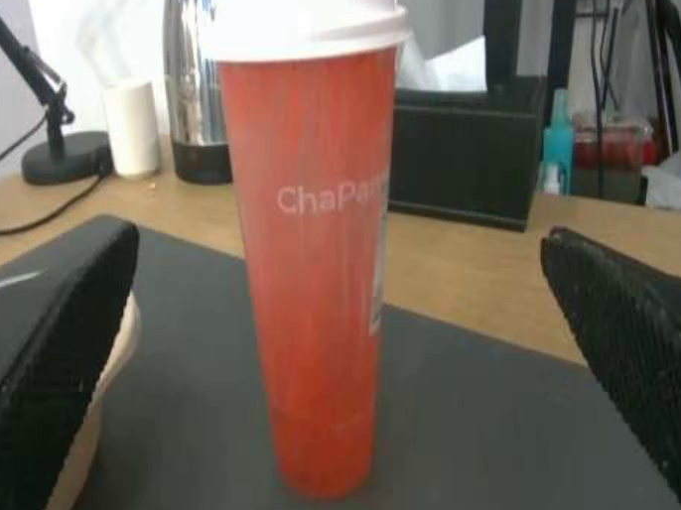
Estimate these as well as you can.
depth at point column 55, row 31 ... 96.7 cm.
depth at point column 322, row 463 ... 24.5 cm.
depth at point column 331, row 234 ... 19.9 cm.
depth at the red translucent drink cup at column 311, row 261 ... 20.3 cm.
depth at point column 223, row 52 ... 17.5 cm.
